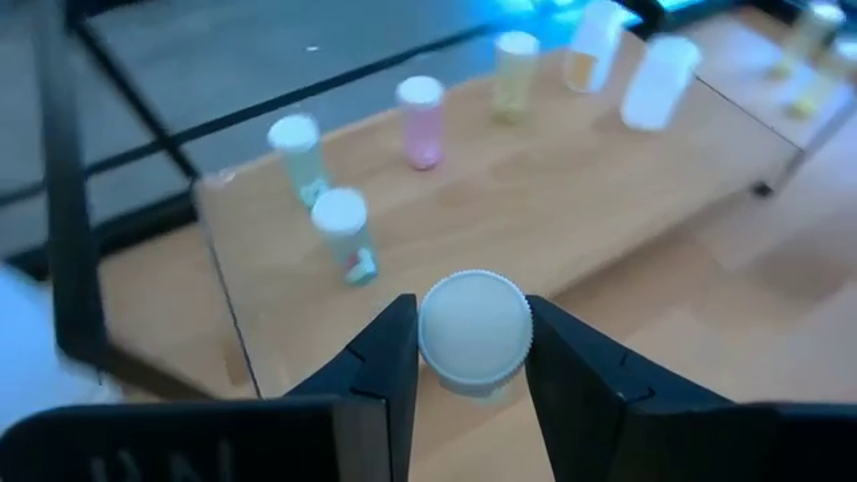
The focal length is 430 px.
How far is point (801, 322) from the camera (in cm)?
29.1
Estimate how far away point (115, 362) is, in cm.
11.4
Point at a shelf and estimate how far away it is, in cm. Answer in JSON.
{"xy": [561, 202], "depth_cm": 29.5}
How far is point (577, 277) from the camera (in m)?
0.27
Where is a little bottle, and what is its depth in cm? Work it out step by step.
Pixel: (476, 332)
Opposite edges: (475, 269), (475, 395)
Size in the image = 395 - 269 = 126 px
Real size ≈ 2.8 cm
Depth = focal length · real size / size in the image = 430 · 2.8 / 126 = 9.6 cm
